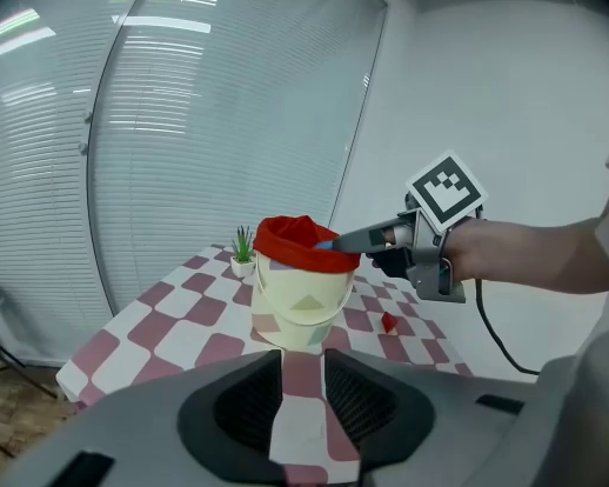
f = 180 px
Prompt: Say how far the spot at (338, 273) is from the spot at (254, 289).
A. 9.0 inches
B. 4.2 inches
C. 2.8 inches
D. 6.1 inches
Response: D

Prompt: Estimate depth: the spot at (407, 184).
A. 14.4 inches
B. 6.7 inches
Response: B

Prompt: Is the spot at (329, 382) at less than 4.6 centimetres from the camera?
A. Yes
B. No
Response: B

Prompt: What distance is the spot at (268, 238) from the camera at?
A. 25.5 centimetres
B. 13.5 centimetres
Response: A

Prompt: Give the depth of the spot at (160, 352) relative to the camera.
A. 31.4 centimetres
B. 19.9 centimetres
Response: B

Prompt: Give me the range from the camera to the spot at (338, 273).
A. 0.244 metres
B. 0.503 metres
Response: A

